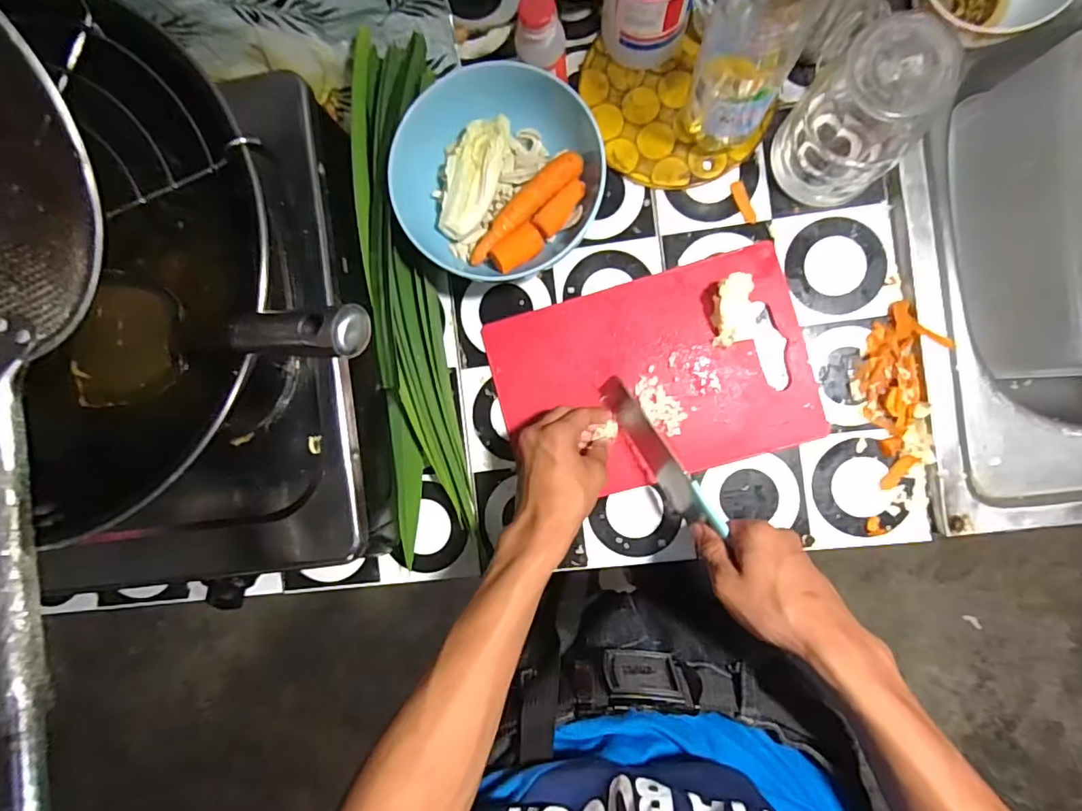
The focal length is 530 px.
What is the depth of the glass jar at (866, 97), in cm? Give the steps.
Edges: (943, 24), (785, 194)
True span ≈ 17.6 cm
Span in pixels = √((943 − 785)² + (194 − 24)²) = 232 px
Distance from the camera = focal length × true span ÷ span in pixels = 530 × 17.6 ÷ 232 = 40.2 cm
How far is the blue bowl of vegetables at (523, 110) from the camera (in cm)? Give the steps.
Edges: (496, 61), (496, 282)
True span ≈ 19.1 cm
Span in pixels = 282 − 61 = 221 px
Distance from the camera = focal length × true span ÷ span in pixels = 530 × 19.1 ÷ 221 = 45.8 cm
